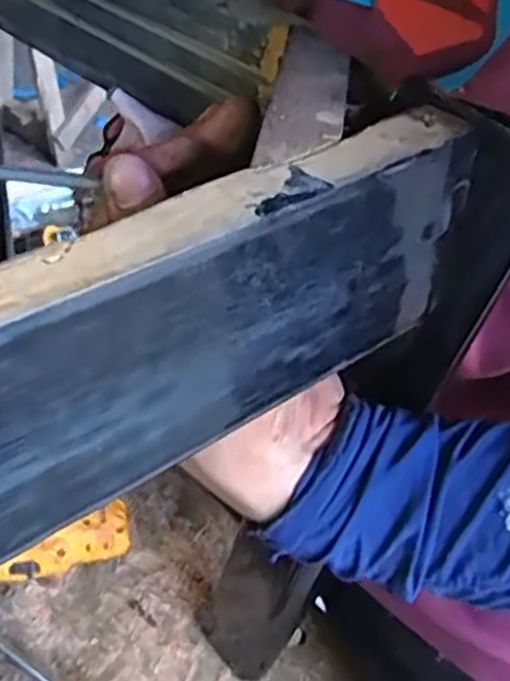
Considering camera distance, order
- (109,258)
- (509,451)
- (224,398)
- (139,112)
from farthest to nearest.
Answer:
1. (139,112)
2. (509,451)
3. (224,398)
4. (109,258)

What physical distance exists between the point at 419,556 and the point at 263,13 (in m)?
0.197

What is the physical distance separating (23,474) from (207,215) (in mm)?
71

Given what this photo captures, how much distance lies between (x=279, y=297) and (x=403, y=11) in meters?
0.091

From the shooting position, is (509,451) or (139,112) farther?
(139,112)

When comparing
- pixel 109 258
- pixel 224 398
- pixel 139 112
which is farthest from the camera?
pixel 139 112

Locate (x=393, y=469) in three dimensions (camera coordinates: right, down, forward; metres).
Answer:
(0.046, 0.043, 0.257)

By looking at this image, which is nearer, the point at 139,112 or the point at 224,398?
the point at 224,398

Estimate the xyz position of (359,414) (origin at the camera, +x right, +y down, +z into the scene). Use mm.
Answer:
(36, 26, 268)

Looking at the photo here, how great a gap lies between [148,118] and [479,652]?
0.311 metres

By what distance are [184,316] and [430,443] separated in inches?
4.95

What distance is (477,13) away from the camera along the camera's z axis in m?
0.200

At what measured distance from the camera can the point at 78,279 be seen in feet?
0.488

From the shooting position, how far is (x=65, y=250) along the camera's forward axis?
156 millimetres

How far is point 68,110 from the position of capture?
6.250 feet

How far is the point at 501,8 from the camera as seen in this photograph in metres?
0.190

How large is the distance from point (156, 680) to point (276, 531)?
317 mm

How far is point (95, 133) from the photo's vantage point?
75.14 inches

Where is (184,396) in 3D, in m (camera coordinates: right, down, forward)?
(-0.018, 0.014, 0.185)

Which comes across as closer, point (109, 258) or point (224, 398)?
point (109, 258)

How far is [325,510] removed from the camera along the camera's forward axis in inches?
9.88

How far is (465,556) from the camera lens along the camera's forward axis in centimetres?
25.0

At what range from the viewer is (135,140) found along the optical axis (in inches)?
12.72
